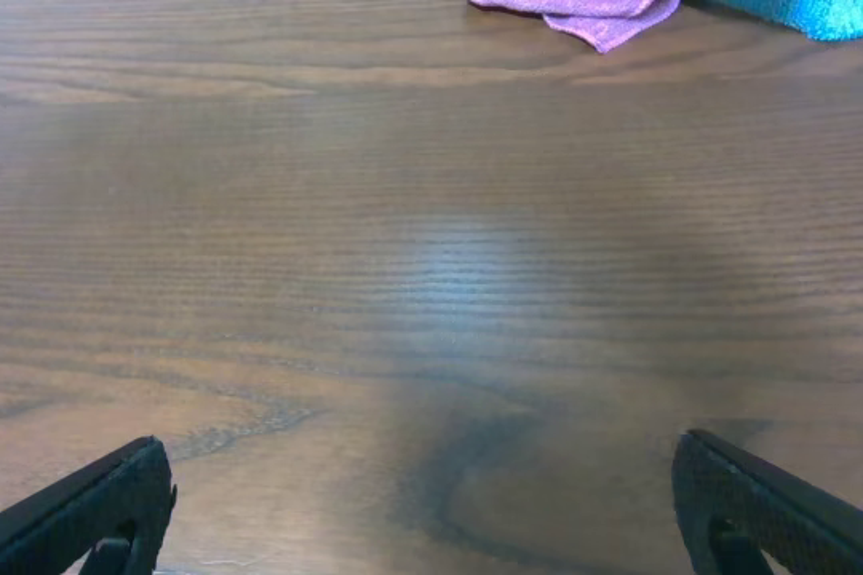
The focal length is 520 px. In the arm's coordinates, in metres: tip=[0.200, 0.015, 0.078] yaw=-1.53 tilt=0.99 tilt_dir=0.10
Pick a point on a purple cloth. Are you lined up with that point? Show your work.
Purple cloth: pixel (604, 23)
Where the gripper would land if lowered straight down: (435, 535)
Offset right in the image ≈ 0.101 m
Offset up in the image ≈ 0.257 m
Image right, in the arm's axes = (cos(yaw), sin(yaw)) = (cos(-1.53), sin(-1.53)) = (0.041, -0.999)
Image up, in the arm's axes = (-sin(yaw), cos(yaw)) = (0.999, 0.041)
Move = offset right · image right + offset up · image up = 0.101 · (0.041, -0.999) + 0.257 · (0.999, 0.041) = (0.261, -0.090) m
New position = tip + move = (0.200, 0.015) + (0.261, -0.090) = (0.461, -0.075) m
Distance to move = √(0.261² + (-0.090)²) = 0.276 m
Lined up (within 0.02 m)? 0.276 ≥ 0.02, so no
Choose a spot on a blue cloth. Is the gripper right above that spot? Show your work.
Blue cloth: pixel (822, 23)
Where the gripper would land if lowered straight down: (435, 535)
Offset right in the image ≈ 0.210 m
Offset up in the image ≈ 0.244 m
Image right, in the arm's axes = (cos(yaw), sin(yaw)) = (cos(-1.53), sin(-1.53)) = (0.041, -0.999)
Image up, in the arm's axes = (-sin(yaw), cos(yaw)) = (0.999, 0.041)
Move = offset right · image right + offset up · image up = 0.210 · (0.041, -0.999) + 0.244 · (0.999, 0.041) = (0.252, -0.200) m
New position = tip + move = (0.200, 0.015) + (0.252, -0.200) = (0.452, -0.185) m
Distance to move = √(0.252² + (-0.200)²) = 0.322 m
Lined up (within 0.02 m)? 0.322 ≥ 0.02, so no
